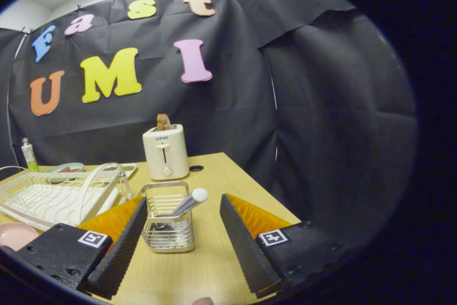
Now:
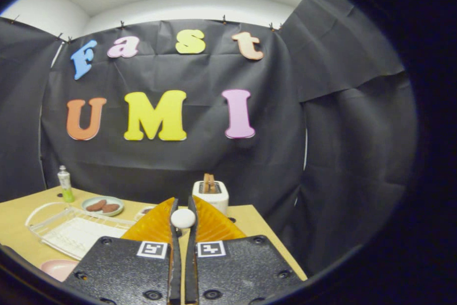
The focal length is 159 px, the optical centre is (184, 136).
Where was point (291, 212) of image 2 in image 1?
[274, 164]
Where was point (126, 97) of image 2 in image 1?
[82, 64]
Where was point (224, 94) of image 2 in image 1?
[176, 44]
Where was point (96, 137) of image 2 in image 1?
[57, 108]
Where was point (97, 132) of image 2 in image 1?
[58, 103]
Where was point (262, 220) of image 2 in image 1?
[236, 165]
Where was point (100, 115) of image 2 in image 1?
[59, 86]
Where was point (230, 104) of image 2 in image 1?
[183, 52]
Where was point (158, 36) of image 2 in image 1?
[111, 10]
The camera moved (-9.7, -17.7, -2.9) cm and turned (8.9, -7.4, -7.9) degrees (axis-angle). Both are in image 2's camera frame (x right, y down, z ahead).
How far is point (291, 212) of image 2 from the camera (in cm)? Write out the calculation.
In image 1: (274, 164)
Lens distortion: too large to triangulate
Depth ≈ 73.9 cm
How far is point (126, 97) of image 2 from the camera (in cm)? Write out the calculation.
In image 1: (82, 64)
Lens distortion: too large to triangulate
Depth ≈ 85.2 cm
